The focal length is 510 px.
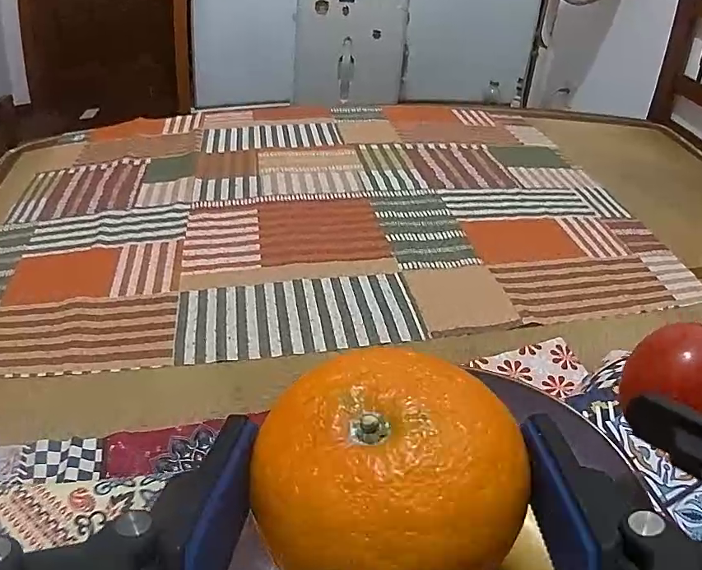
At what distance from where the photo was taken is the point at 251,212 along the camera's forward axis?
0.79 meters

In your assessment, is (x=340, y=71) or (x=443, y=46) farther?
(x=443, y=46)

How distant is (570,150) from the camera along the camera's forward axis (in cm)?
109.0

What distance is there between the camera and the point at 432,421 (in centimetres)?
9.5

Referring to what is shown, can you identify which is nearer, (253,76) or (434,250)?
(434,250)

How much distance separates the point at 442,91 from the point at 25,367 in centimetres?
196.1

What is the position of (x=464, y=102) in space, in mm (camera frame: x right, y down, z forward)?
(488, -807, 2086)

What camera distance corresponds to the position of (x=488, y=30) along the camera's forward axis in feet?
6.25

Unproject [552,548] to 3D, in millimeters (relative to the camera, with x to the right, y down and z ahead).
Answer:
(39, 53, 85)

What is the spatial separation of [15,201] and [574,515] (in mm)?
1033

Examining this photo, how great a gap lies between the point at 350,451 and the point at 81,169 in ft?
3.33

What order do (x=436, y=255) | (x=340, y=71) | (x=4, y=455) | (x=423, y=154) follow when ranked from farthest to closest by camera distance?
(x=340, y=71)
(x=423, y=154)
(x=436, y=255)
(x=4, y=455)

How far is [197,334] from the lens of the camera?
573 mm

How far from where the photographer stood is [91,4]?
197.5 cm

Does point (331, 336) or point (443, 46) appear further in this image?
point (443, 46)

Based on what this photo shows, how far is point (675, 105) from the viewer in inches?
52.31

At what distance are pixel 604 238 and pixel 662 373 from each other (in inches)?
28.60

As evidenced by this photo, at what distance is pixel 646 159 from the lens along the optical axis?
1.12m

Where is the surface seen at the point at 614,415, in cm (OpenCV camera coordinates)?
(15.6, 7.8, 26.6)

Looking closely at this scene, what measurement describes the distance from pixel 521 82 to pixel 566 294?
175.5cm

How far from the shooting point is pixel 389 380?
0.342 feet

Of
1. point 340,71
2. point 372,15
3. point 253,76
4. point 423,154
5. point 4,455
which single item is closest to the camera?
point 4,455

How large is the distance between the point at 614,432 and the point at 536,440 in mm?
197
